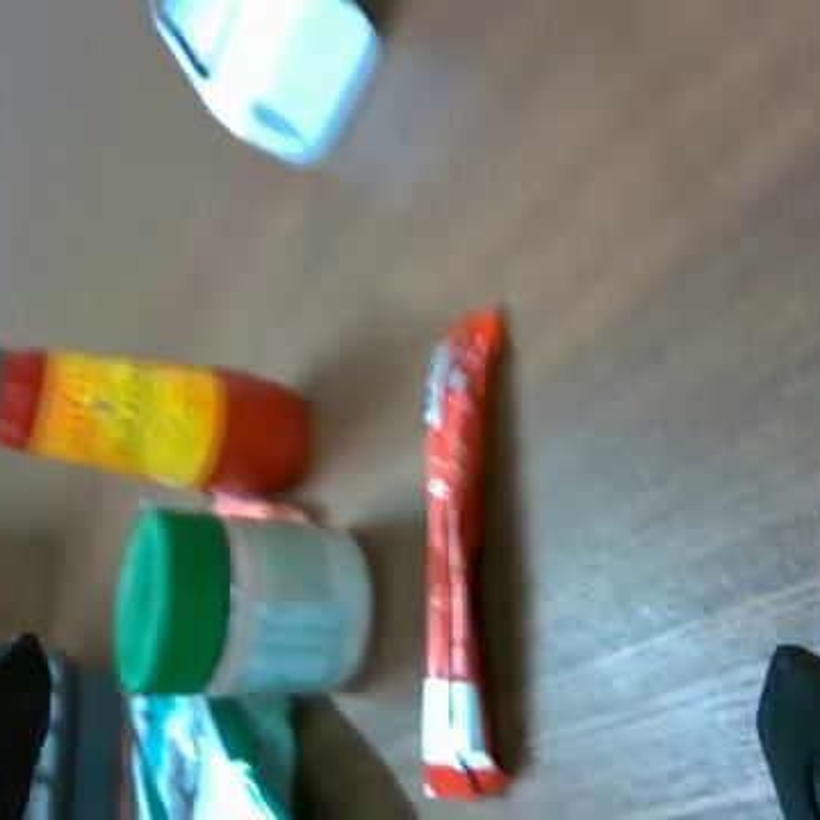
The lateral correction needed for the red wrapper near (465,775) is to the right.
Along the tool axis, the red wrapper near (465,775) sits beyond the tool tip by 3.0 in.
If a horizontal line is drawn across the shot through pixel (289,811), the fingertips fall above it.
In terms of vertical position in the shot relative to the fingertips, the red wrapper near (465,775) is further down.
